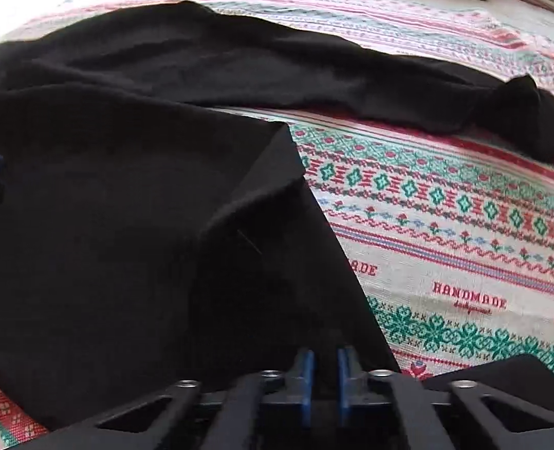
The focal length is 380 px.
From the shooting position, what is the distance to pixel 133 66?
37.7cm

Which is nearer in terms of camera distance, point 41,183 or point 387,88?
point 41,183

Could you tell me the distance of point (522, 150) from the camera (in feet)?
0.836

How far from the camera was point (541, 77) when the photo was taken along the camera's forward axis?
360 mm

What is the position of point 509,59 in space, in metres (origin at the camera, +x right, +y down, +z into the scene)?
(0.284, -0.222, 0.390)

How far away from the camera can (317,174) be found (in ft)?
0.780

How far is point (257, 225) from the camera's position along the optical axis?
18.8 centimetres

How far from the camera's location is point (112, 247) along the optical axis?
205 mm

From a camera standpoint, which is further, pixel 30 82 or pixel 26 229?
pixel 30 82

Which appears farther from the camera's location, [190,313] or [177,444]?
[190,313]

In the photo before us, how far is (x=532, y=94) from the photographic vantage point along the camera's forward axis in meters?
0.219

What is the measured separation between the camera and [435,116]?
26.9 cm

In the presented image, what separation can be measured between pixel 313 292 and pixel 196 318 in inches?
2.20

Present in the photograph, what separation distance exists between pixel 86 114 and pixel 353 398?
12.17 inches

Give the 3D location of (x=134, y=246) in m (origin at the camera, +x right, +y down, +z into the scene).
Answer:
(-0.080, 0.010, 0.204)

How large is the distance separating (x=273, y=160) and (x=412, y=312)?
0.376 ft

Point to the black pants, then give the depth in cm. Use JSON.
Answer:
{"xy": [133, 197], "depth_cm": 22.9}

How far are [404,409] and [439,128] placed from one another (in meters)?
0.243
